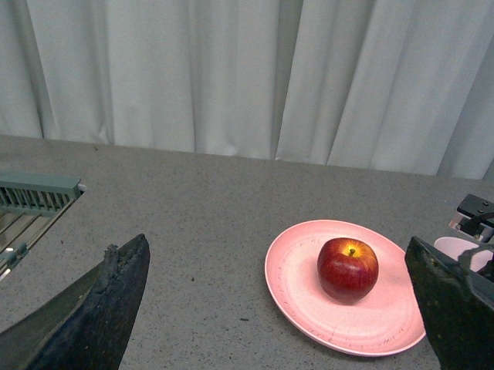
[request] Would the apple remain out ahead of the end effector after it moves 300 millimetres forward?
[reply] no
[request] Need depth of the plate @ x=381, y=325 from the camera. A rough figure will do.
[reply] 393 millimetres
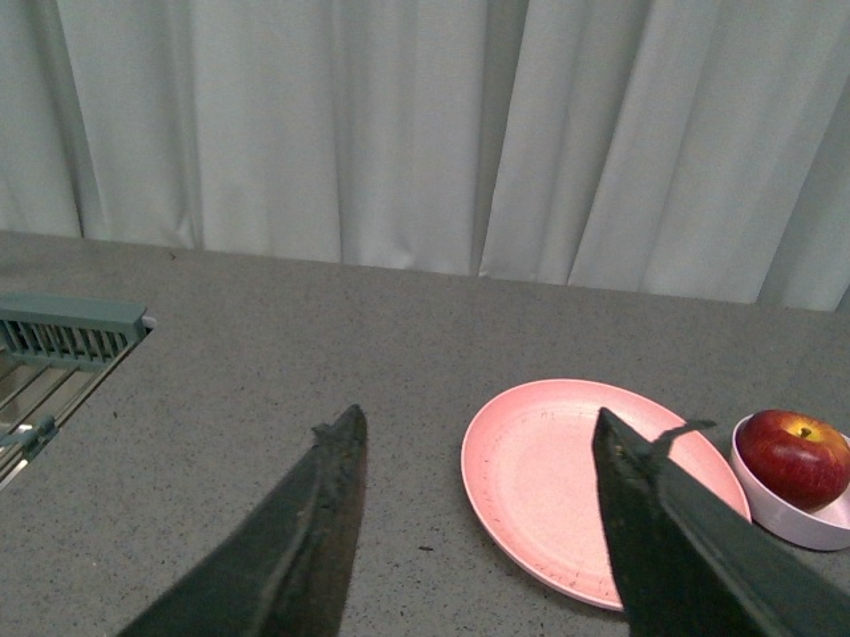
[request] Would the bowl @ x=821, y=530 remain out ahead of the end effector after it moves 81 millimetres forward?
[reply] yes
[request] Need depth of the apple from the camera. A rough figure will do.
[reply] 411 millimetres
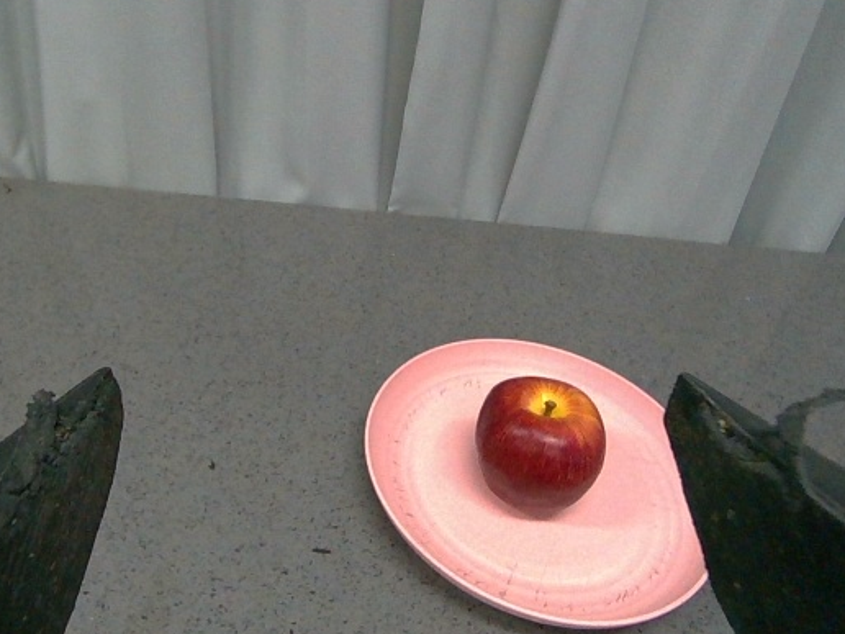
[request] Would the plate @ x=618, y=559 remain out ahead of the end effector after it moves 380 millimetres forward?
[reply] no
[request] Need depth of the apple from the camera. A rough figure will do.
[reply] 387 millimetres
